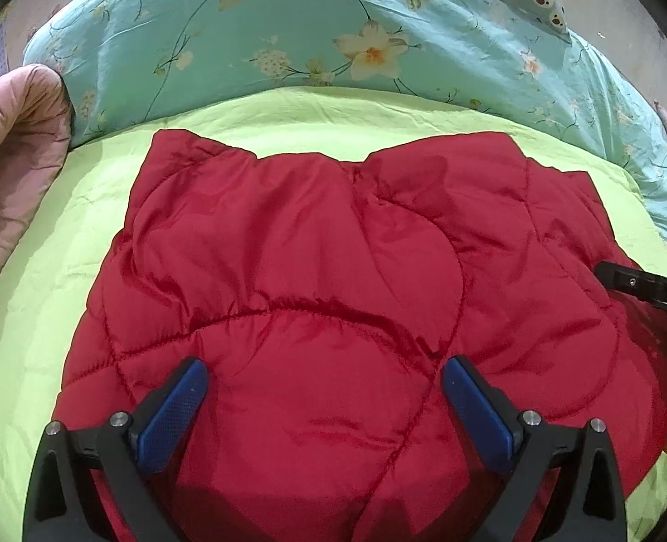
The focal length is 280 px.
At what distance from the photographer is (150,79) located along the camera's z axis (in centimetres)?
29.3

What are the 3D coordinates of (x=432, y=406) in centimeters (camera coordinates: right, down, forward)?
(4.1, 5.5, 9.9)

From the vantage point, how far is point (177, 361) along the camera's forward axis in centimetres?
10.5

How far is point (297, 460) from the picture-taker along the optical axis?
86 millimetres

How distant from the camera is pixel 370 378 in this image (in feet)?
0.344

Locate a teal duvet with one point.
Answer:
(258, 35)

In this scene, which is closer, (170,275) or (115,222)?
(170,275)

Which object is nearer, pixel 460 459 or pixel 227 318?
pixel 460 459

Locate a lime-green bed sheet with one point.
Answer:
(31, 298)

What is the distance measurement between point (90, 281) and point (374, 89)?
18.35 inches

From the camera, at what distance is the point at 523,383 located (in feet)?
0.320

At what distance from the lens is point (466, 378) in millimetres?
88

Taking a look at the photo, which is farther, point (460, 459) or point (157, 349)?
point (157, 349)

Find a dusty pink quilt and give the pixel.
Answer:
(8, 162)

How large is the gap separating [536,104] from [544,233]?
18.47 inches

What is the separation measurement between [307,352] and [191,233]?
80 millimetres

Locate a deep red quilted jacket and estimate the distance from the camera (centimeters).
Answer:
(320, 308), 11.9 centimeters

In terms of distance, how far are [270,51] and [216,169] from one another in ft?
0.998

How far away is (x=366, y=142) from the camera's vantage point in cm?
35.1

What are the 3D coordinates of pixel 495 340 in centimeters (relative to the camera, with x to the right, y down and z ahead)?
(7.4, 3.1, 11.0)

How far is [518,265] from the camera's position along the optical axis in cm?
12.3
